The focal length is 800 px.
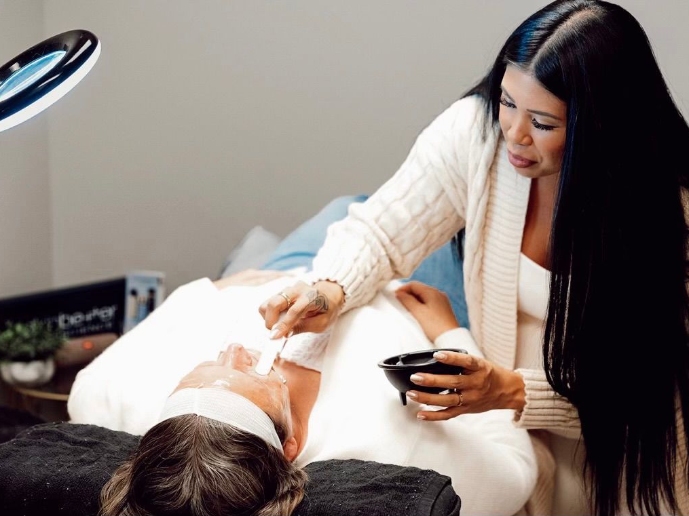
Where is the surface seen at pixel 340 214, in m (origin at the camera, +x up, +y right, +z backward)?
(0.13, -0.01, -2.33)

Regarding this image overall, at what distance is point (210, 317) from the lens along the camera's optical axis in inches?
67.8

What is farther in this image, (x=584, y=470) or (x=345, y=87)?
(x=345, y=87)

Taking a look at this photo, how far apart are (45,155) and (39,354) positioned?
0.74 metres

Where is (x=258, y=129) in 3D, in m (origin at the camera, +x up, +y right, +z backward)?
(0.44, -0.29, -2.73)

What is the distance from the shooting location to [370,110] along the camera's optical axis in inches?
104

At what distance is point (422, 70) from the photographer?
8.43 ft

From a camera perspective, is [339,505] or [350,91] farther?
[350,91]

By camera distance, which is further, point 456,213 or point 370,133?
point 370,133

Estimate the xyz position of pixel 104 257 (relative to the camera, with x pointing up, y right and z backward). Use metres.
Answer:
(0.00, -0.87, -2.91)

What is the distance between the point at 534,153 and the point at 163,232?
5.77 feet

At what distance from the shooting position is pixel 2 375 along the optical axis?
98.3 inches

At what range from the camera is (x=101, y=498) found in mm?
1204

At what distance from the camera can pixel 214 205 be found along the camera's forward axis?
9.25ft

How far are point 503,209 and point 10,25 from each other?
1.72 metres

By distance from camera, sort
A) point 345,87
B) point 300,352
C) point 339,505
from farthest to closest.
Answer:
1. point 345,87
2. point 300,352
3. point 339,505

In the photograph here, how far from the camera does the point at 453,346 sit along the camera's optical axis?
1716mm

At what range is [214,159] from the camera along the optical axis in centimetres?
278

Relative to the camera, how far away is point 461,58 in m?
2.54

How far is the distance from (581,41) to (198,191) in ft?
5.75

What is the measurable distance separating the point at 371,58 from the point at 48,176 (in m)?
1.21

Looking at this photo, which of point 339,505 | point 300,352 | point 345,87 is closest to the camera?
point 339,505

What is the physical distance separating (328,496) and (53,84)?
693 millimetres
